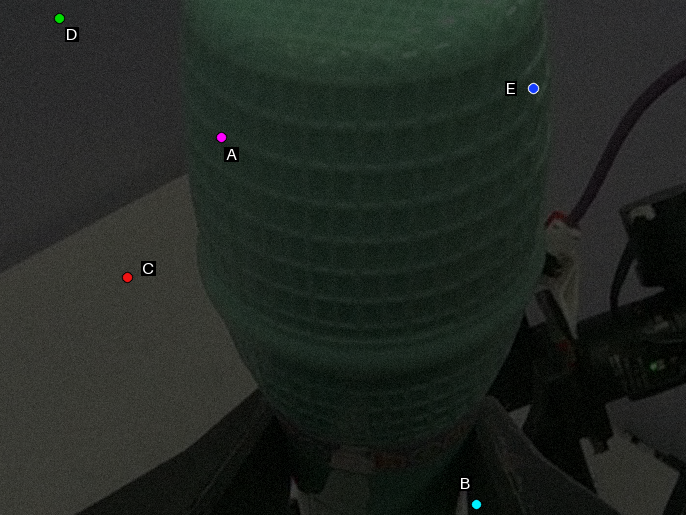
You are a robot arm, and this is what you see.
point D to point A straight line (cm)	75
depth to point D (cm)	75
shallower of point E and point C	point E
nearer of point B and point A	point A
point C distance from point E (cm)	82
